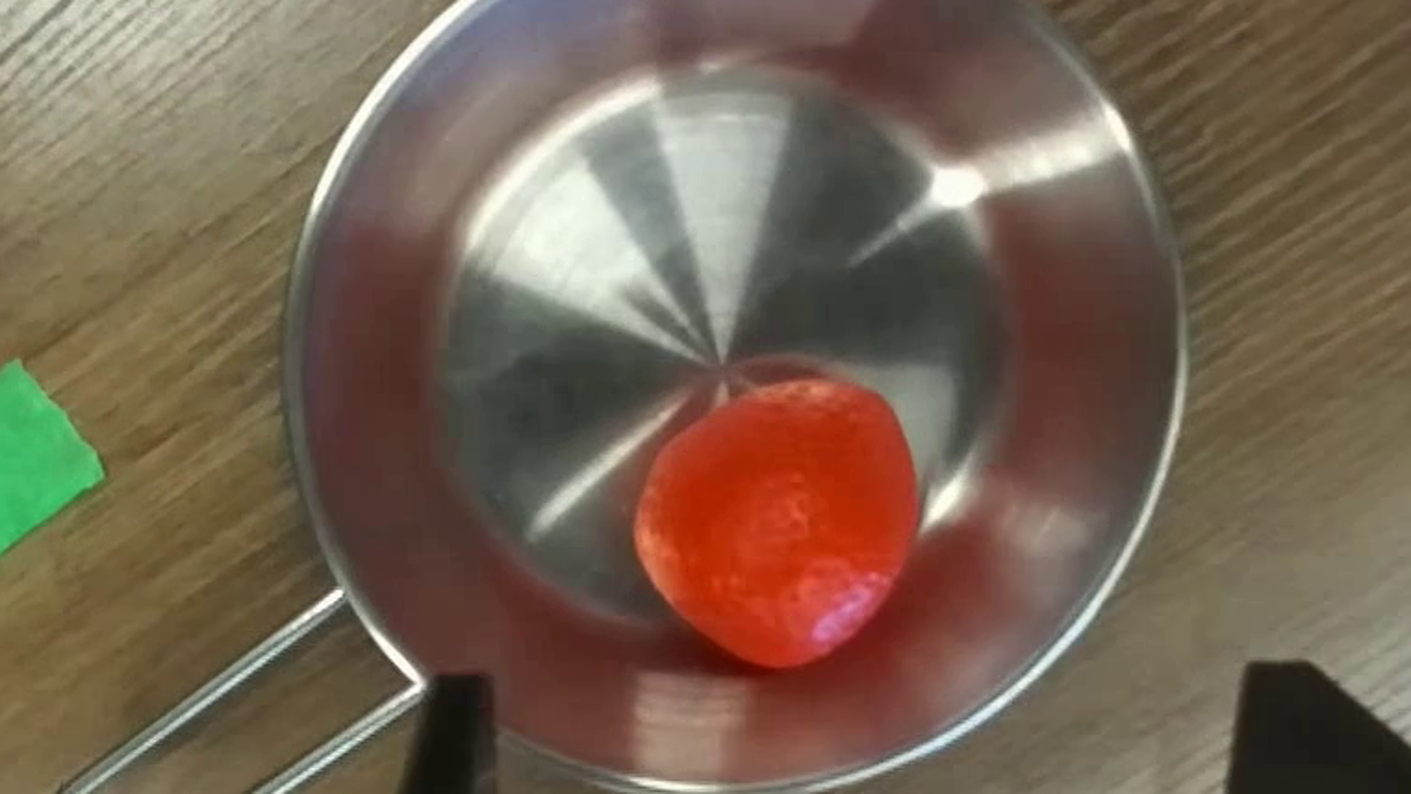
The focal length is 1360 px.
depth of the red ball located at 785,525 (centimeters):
23.3
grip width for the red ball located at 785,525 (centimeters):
5.1
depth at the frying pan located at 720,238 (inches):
9.1
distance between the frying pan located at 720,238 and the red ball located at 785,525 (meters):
0.050
